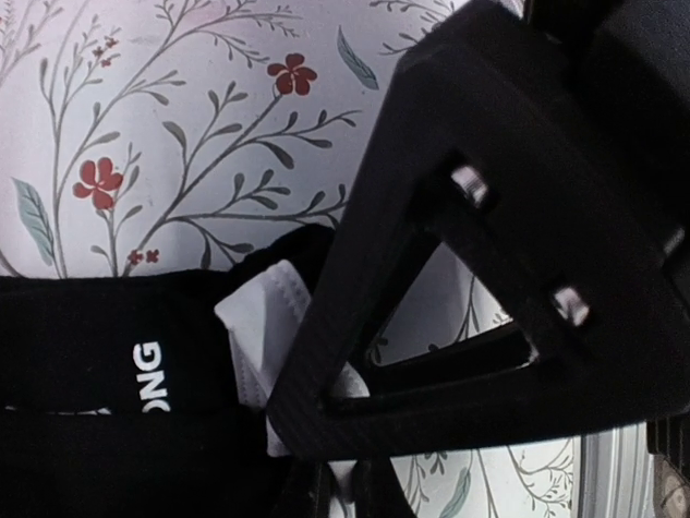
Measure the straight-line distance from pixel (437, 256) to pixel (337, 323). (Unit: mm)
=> 73 millimeters
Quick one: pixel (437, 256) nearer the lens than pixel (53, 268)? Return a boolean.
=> false
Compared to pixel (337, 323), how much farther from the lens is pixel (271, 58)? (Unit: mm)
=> 48 millimeters
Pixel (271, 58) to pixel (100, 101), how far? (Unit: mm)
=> 60 millimeters
